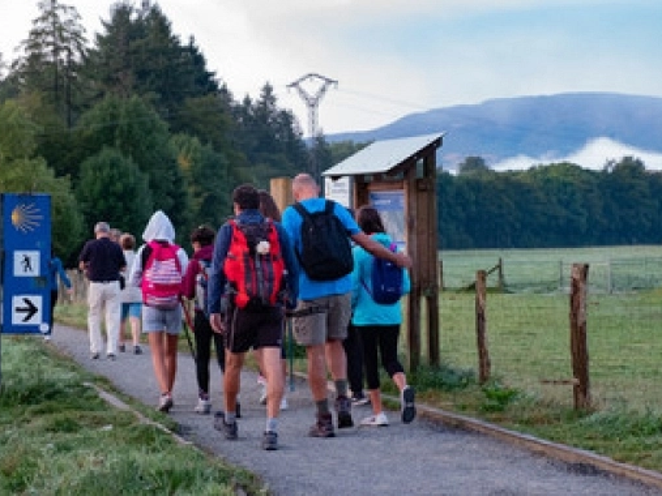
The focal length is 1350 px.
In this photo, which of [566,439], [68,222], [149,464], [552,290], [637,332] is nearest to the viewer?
[149,464]

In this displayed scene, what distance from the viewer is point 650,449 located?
9.47m

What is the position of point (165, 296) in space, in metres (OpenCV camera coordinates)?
(-1.62, 0.48, 13.17)

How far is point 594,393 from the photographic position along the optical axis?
50.6 ft

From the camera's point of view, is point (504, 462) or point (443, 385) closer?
point (504, 462)

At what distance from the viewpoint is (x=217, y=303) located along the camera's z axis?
34.0 feet

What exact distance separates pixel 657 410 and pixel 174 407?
15.3 ft

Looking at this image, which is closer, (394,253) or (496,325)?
(394,253)

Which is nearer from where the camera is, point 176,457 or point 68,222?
point 176,457

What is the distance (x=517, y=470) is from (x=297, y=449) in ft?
6.23

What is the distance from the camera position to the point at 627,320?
33.2 meters

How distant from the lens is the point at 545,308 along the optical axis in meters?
38.7

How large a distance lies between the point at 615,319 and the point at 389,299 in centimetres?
2294

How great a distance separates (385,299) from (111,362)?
776 centimetres

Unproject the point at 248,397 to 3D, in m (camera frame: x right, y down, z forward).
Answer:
(-0.86, 1.56, 14.14)

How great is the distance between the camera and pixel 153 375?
1675cm

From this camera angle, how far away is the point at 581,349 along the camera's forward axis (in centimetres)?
1121

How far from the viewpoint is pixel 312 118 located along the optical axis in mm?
75181

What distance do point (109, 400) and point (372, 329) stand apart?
109 inches

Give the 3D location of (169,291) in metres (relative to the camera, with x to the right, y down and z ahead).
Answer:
(-1.58, 0.43, 13.22)

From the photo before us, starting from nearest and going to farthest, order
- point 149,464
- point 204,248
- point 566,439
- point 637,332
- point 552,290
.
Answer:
point 149,464, point 566,439, point 204,248, point 637,332, point 552,290

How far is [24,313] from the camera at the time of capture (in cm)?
1300

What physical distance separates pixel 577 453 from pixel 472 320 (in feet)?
77.1
